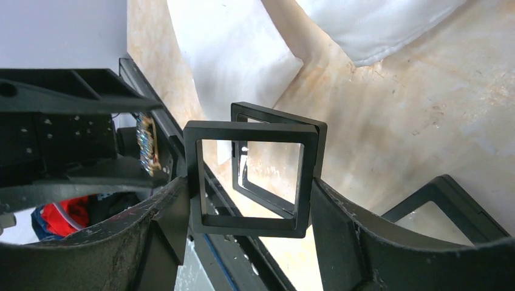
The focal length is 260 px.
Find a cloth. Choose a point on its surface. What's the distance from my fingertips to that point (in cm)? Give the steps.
Where the fingertips would meet: at (250, 183), depth ≈ 14.9 cm
Cloth: at (243, 63), depth ≈ 19.3 cm
Ahead = object depth − fingertip depth = 19.3 − 14.9 = 4.4 cm
Right of the fingertips ≈ -0.6 cm
Down from the fingertips ≈ -8.2 cm
Total distance = √(ahead² + right² + down²) = √(4.4² + (-0.6)² + (-8.2)²) = 9.3 cm
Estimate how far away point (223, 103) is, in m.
0.214
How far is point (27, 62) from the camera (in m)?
0.571
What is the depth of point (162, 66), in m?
0.443
